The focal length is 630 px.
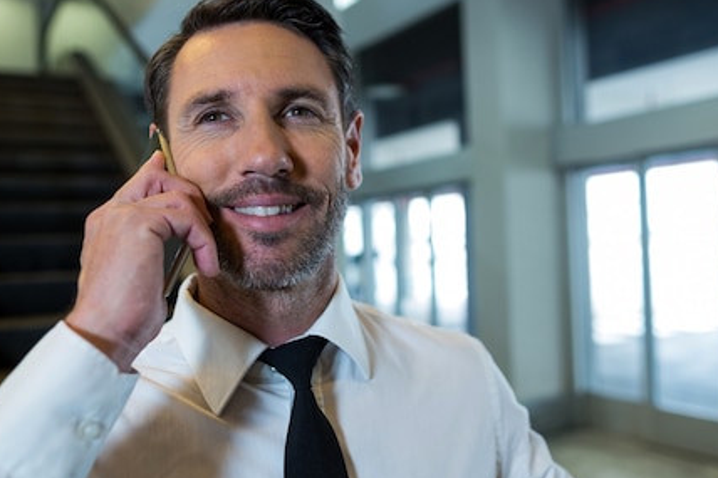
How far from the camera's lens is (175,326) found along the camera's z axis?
1.00m

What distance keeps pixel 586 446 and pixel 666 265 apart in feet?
5.76

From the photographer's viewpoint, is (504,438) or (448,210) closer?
(504,438)

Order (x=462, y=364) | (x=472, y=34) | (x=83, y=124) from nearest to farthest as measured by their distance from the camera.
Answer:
(x=462, y=364), (x=83, y=124), (x=472, y=34)

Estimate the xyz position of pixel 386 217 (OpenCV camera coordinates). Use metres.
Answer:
(0.37, -0.29, 8.38)

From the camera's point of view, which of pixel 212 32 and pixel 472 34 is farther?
pixel 472 34

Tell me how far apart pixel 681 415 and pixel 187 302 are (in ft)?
18.0

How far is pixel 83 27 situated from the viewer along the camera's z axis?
646cm

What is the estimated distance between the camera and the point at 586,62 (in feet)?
20.0

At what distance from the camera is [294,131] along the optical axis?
0.97 m

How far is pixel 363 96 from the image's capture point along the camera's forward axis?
8.37 meters

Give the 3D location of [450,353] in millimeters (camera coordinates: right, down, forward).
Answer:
(169, 211, 1158)

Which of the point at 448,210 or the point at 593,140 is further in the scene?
the point at 448,210

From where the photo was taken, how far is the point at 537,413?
5825mm

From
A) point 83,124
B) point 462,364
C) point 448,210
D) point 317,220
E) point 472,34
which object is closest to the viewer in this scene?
point 317,220

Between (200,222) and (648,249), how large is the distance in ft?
18.2

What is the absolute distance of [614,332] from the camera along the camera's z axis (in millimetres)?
5992

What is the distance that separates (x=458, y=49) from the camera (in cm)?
716

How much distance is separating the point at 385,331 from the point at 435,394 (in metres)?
0.16

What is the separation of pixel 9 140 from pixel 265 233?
164 inches

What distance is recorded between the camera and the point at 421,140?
7.72 metres

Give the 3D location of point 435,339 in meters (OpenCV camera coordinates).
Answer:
(0.14, 0.19, 1.18)

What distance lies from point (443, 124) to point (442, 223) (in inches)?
45.5
